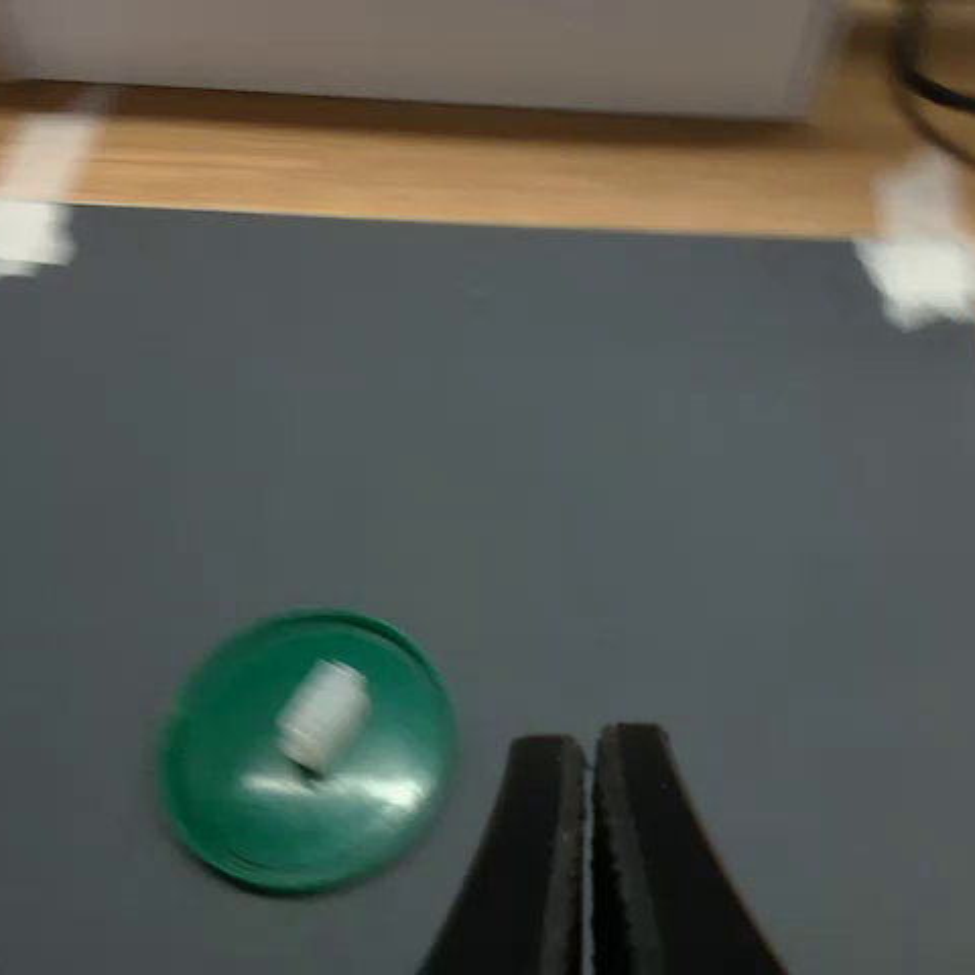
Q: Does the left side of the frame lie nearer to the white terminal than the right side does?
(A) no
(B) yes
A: (B)
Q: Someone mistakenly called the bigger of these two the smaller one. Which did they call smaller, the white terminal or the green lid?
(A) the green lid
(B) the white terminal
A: (A)
